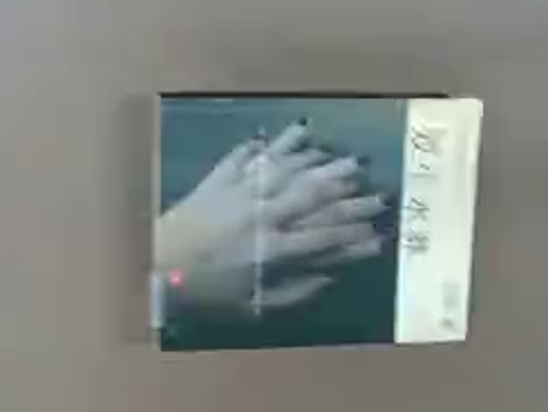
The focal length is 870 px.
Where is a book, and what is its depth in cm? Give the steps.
Position in the image: (314, 216)
Endpoints: (155, 222), (473, 222)
Size in pixels = 473 - 155 = 318 px
Real size ≈ 20.9 cm
Distance from the camera = focal length × real size / size in pixels = 870 × 20.9 / 318 = 57.2 cm
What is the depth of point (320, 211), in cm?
55.6
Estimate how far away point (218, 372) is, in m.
0.601
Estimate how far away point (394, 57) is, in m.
0.560
